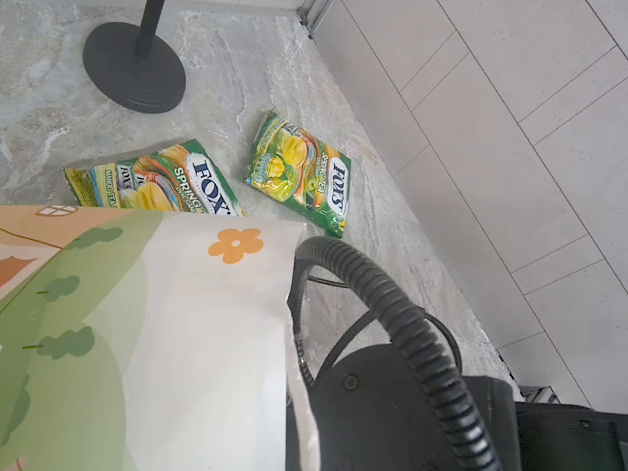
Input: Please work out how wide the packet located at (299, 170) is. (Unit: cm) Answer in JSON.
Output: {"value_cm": 14.4}
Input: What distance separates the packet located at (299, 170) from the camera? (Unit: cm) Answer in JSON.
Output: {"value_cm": 56.3}
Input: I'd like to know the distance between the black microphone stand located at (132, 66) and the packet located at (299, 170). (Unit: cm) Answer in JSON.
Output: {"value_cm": 22.5}
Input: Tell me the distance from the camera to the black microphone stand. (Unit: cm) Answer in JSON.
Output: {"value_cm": 48.7}
